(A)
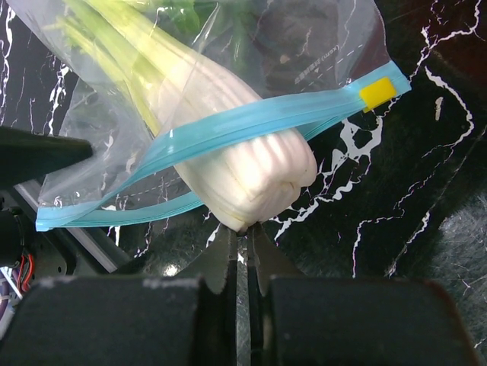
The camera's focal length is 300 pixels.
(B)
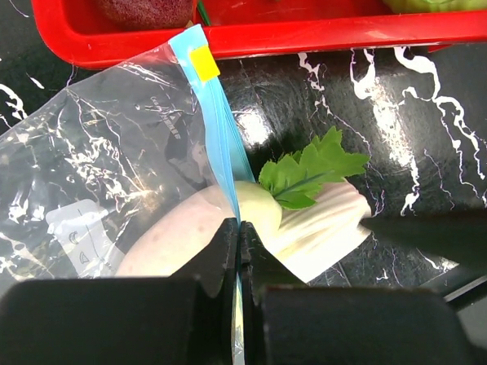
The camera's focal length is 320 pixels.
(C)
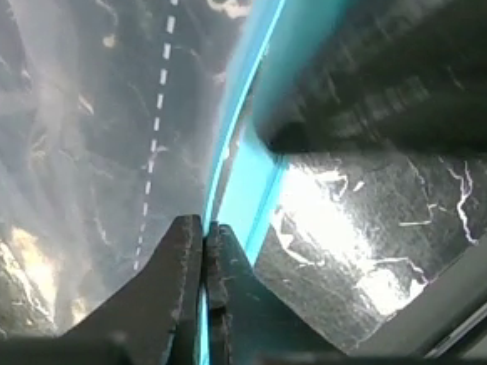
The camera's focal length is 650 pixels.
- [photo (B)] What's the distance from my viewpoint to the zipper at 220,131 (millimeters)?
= 162
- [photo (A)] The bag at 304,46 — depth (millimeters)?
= 178
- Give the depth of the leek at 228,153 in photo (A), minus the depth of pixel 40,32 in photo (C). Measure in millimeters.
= -176
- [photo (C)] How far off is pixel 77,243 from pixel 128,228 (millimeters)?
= 25
